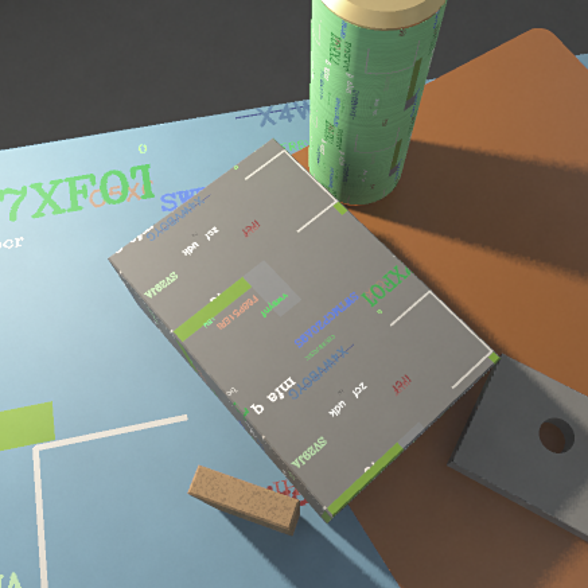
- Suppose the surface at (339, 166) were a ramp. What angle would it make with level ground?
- about 90°
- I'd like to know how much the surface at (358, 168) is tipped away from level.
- about 90°
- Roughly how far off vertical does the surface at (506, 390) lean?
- about 90°
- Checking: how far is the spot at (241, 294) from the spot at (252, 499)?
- about 3.6in
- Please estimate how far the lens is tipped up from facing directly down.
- about 23°
